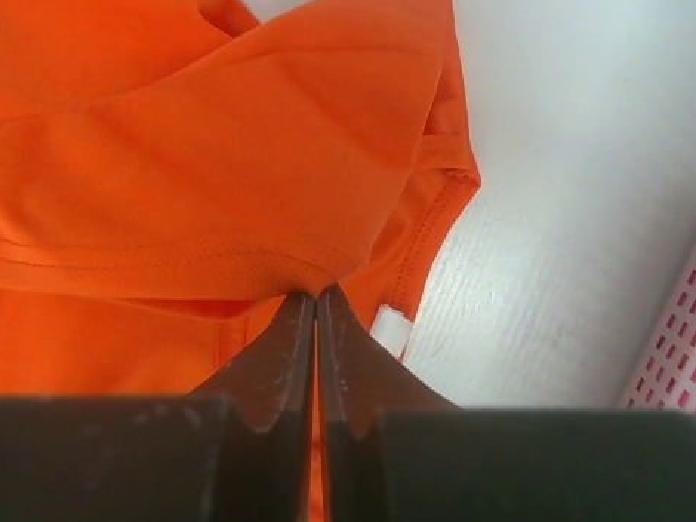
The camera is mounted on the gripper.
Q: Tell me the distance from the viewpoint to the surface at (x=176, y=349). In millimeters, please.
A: around 282 millimeters
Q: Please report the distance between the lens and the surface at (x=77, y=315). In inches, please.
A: around 11.0 inches
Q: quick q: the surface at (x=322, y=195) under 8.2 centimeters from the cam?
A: no
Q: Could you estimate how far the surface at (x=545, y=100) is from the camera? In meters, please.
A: around 0.261 meters
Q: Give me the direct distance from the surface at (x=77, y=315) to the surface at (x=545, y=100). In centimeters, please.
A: around 24.4 centimeters
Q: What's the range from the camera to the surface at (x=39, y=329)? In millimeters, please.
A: around 279 millimeters
